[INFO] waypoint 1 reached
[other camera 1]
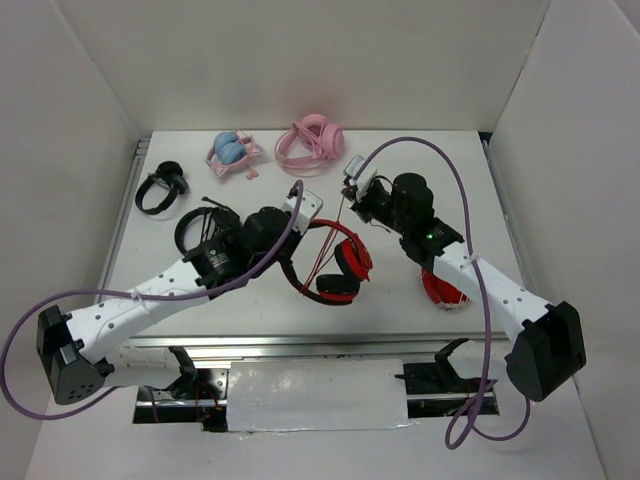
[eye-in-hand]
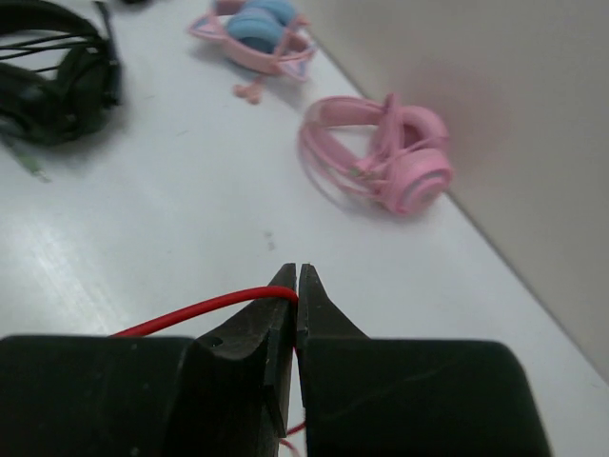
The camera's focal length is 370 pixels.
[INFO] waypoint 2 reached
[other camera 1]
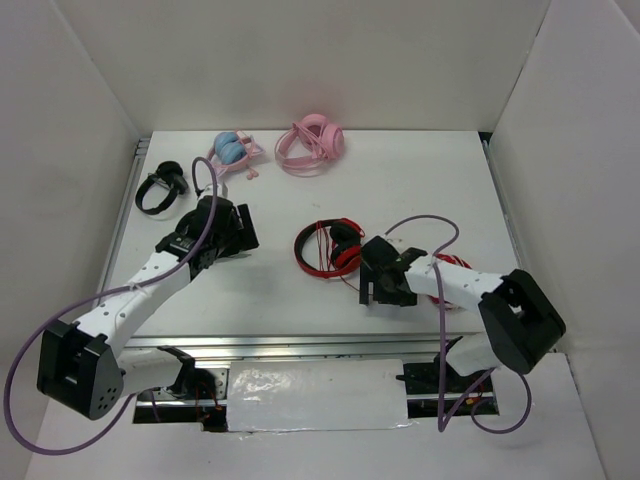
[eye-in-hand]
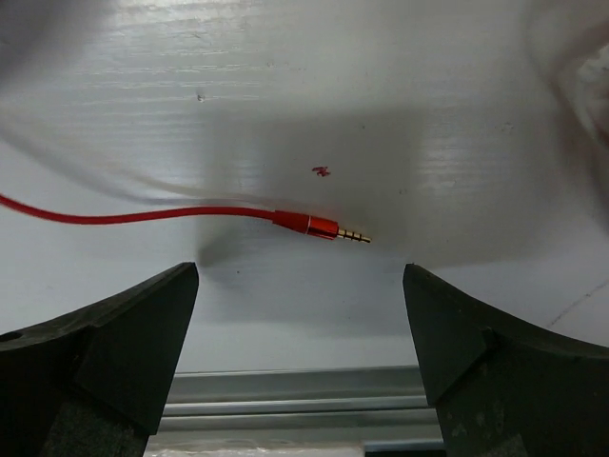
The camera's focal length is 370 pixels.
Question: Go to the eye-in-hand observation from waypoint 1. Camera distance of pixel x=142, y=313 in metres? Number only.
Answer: 0.361

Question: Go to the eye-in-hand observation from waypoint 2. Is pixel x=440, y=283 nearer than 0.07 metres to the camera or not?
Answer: no

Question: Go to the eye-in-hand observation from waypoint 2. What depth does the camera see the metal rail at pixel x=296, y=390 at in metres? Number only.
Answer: 0.200

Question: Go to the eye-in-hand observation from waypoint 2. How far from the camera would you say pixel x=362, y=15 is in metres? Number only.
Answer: 0.107

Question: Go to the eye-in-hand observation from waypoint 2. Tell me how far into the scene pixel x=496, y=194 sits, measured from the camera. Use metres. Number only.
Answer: 0.136

